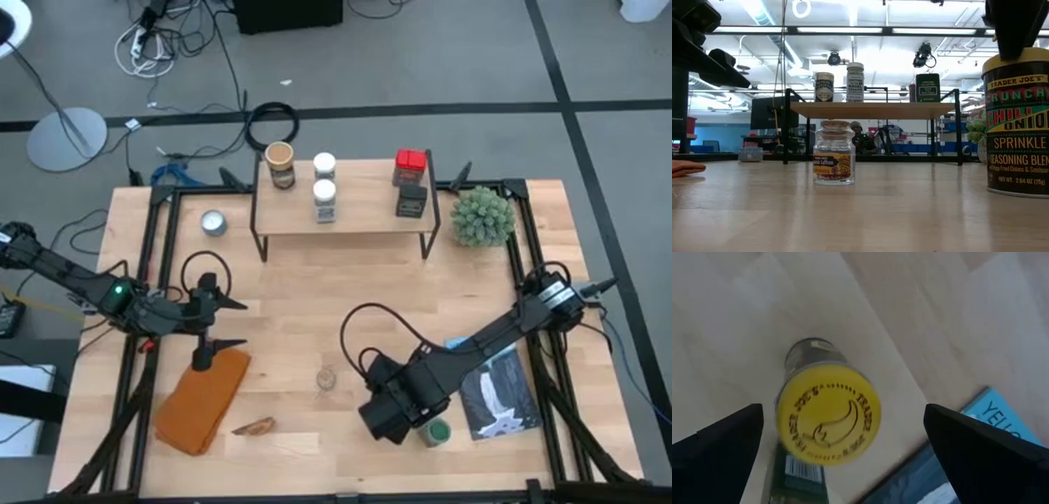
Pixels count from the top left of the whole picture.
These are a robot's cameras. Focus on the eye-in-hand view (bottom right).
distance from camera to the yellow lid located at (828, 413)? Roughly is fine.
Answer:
Roughly 10 cm.
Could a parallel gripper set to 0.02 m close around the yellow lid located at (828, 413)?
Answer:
No.
